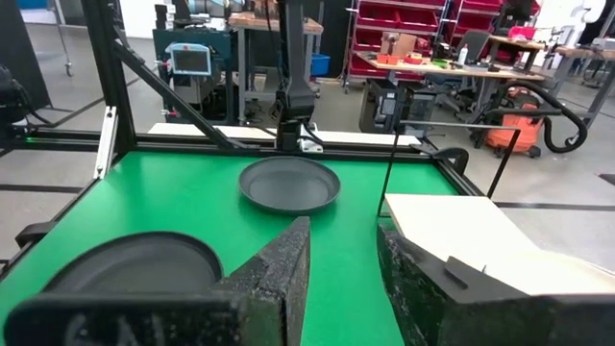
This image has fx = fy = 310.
Tell me the distance between the camera and pixel x=413, y=40. (in feet)
9.5
Tell me the distance between the camera and pixel x=460, y=218. (in feet)
1.6
Tell me the distance between the camera and pixel x=83, y=285. (in feet)
1.2
